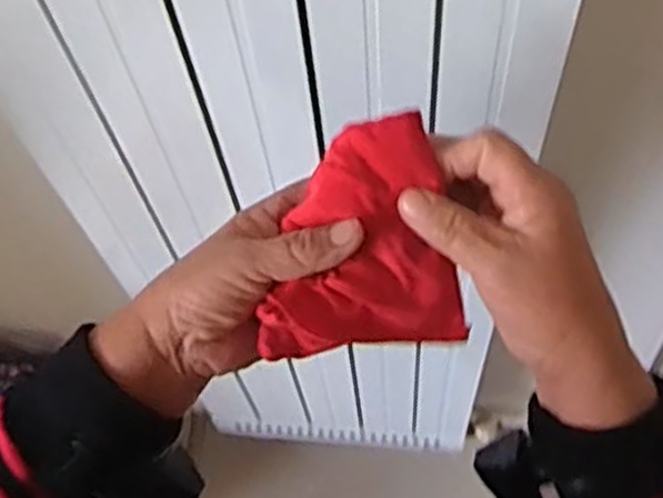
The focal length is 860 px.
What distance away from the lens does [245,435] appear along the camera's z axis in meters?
1.418

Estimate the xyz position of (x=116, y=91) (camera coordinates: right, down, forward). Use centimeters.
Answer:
(-15.0, -10.9, 59.6)

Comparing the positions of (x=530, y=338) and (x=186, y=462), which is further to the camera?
(x=186, y=462)

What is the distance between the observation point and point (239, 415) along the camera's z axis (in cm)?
140.7

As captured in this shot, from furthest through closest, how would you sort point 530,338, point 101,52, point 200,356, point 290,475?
1. point 290,475
2. point 101,52
3. point 200,356
4. point 530,338

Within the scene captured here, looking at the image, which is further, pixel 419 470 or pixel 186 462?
pixel 419 470

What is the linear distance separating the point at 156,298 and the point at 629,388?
0.240m

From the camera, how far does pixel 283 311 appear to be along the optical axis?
445 millimetres

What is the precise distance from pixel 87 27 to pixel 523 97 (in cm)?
28.2

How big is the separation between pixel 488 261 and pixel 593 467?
11.4 centimetres

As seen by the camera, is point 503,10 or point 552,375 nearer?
point 552,375

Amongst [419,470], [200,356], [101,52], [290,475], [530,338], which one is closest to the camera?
[530,338]

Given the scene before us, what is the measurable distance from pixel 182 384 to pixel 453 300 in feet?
0.497

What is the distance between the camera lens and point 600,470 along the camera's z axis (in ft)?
1.379

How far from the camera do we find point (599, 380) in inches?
15.87

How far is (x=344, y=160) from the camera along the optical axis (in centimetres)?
43.7

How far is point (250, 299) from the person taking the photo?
43.9 centimetres

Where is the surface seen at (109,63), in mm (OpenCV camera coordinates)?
(-148, -123, 570)

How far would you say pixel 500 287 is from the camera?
41.1cm

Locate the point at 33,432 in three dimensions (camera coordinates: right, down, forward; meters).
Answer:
(-0.159, 0.098, 0.458)

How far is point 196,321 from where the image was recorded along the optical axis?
445 mm

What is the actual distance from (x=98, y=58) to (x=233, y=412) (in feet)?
3.040

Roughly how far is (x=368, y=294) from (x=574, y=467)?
134mm
